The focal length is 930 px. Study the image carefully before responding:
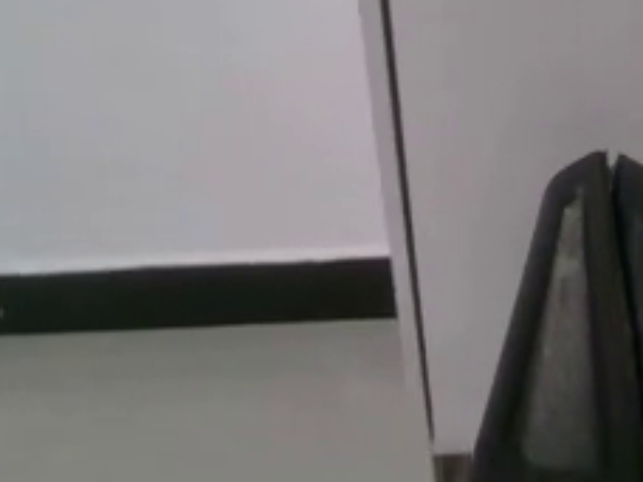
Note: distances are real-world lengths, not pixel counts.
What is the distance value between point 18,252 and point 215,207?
7.15 inches

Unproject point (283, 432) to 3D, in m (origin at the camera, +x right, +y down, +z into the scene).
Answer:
(-0.028, 0.161, 0.808)

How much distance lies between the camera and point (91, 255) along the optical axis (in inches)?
34.50

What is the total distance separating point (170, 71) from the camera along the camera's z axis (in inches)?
29.49

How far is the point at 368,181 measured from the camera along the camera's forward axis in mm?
797

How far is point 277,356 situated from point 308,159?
0.19m

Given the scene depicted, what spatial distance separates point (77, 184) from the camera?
830 millimetres

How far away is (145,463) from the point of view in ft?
2.66

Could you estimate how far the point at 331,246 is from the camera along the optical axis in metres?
0.85

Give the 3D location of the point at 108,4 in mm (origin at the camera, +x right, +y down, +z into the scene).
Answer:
(-148, -172, 717)

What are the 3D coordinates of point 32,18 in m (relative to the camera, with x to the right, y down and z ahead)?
(-0.203, -0.163, 0.734)

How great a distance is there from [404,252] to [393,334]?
0.41 meters

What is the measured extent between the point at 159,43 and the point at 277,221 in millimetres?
184

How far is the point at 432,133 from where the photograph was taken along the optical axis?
1.392ft

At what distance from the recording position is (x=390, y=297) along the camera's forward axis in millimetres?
865

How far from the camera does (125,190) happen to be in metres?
0.83
